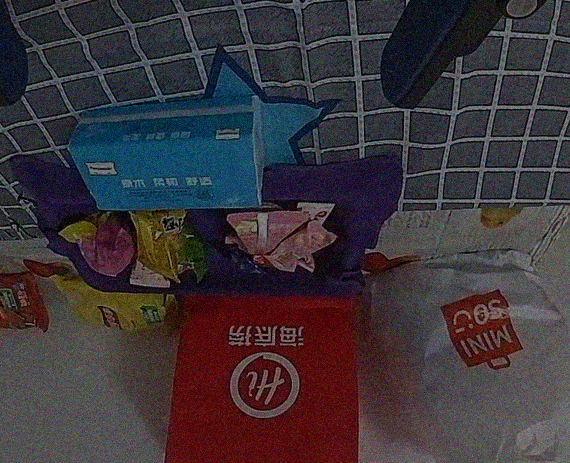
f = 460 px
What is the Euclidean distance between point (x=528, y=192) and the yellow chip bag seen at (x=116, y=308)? 56.0 cm
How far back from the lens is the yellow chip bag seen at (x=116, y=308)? 63.1 cm
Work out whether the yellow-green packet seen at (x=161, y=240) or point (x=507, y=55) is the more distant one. the yellow-green packet seen at (x=161, y=240)
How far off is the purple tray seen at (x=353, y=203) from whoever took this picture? 43.7 cm
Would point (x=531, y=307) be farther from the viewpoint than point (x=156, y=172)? yes
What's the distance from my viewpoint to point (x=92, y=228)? 47.7 cm
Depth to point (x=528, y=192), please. 45.2 cm
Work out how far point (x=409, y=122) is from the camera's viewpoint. 39.9 cm
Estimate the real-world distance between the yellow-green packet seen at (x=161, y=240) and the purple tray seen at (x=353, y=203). 19.1 cm
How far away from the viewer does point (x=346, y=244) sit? 49.9 cm
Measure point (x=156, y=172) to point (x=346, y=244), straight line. 22.5 cm
